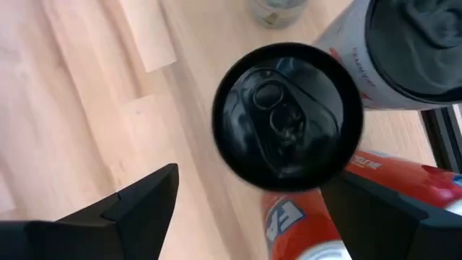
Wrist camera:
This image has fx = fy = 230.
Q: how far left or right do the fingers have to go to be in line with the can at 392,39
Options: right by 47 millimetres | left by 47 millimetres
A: right by 47 millimetres
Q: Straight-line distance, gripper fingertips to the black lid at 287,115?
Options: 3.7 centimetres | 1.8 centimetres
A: 3.7 centimetres
